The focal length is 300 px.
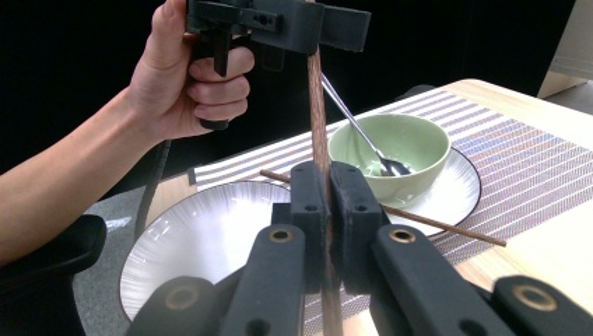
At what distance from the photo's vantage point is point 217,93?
0.757ft

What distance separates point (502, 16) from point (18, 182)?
5.064 feet

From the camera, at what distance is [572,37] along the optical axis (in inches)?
50.94

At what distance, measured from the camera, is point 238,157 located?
1.554ft

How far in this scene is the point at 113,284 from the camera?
113.5cm

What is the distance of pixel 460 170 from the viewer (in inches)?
12.91

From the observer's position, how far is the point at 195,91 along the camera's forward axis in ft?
0.766

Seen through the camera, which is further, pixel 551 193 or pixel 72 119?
pixel 72 119

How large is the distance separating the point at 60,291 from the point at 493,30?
158.9 cm

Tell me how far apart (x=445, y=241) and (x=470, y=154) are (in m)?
0.153

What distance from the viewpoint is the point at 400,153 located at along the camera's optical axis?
0.356 meters

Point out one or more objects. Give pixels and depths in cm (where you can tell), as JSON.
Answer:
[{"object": "green bowl", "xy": [402, 144], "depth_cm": 35.2}, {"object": "metal spoon", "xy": [357, 129], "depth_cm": 35.2}, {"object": "stick", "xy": [318, 118]}]

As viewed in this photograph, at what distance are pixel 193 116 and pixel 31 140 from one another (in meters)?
1.119

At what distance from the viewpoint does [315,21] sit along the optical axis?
148mm

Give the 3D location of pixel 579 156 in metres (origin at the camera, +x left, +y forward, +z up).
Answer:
(-0.329, 0.348, 0.014)

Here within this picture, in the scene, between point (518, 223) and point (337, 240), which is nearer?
point (337, 240)

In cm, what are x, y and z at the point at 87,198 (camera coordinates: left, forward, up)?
(19.3, 28.0, -2.8)

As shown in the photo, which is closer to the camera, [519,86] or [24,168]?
[24,168]
